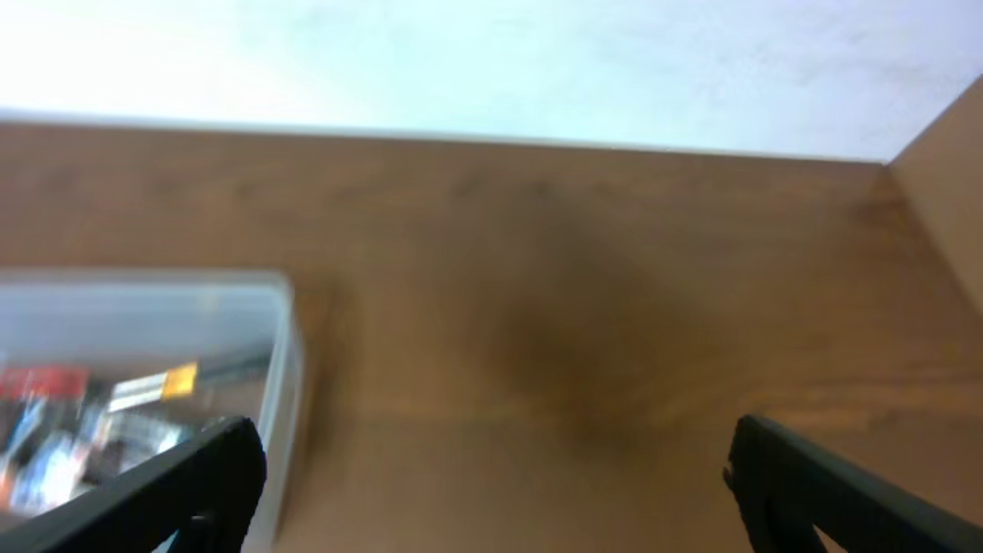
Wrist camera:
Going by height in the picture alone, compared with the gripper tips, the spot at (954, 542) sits lower.
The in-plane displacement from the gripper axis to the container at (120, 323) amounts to 29.2 centimetres left and 12.6 centimetres down.
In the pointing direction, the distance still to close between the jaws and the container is 26.6 centimetres.
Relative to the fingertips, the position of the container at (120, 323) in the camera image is higher.
